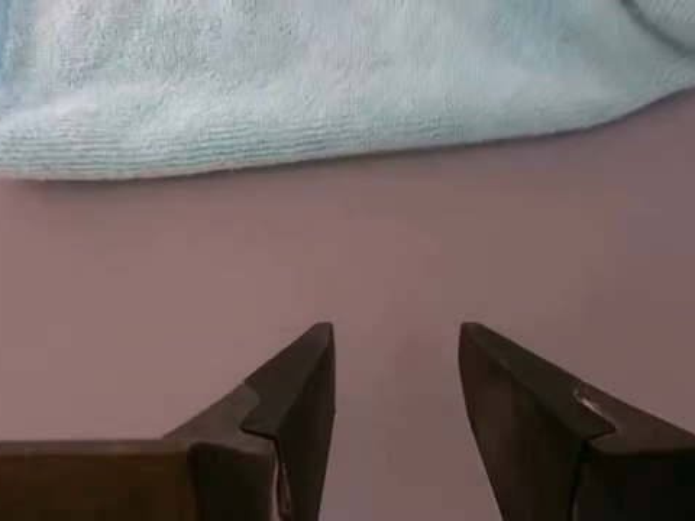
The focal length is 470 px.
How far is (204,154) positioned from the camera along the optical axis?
16.4 cm

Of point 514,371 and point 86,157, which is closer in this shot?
point 514,371

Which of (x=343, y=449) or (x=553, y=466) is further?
(x=343, y=449)

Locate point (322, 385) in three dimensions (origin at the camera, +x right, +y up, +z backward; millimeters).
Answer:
(-5, -22, -84)

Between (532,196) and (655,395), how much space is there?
6.9 centimetres

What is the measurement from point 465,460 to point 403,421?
0.022 m

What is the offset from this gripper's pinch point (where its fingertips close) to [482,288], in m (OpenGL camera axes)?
(0.031, 0.011, -0.038)

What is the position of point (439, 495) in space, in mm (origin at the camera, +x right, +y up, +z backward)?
(28, -71, -140)

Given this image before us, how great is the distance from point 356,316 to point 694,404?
101 mm

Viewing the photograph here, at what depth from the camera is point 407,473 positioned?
0.142 metres

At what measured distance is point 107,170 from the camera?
16.9 cm

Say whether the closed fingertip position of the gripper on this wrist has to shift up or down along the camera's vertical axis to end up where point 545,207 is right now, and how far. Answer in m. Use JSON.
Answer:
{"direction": "up", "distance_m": 0.037}

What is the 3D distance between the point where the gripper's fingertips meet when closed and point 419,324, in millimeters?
42

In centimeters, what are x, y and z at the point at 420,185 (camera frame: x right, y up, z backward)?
(2.4, 2.5, -15.7)

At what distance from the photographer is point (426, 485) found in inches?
5.54

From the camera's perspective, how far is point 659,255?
13.9 centimetres

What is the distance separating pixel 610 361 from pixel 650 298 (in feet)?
0.073

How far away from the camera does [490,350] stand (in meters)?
0.088

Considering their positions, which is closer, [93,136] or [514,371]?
[514,371]

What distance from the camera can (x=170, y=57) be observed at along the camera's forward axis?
17.6 centimetres

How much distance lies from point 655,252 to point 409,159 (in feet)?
0.267

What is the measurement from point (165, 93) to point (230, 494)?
0.163 metres

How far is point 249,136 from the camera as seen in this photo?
0.530ft

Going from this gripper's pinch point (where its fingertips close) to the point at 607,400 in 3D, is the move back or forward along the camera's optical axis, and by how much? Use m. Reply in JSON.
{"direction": "back", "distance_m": 0.042}

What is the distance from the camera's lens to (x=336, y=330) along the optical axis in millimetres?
154
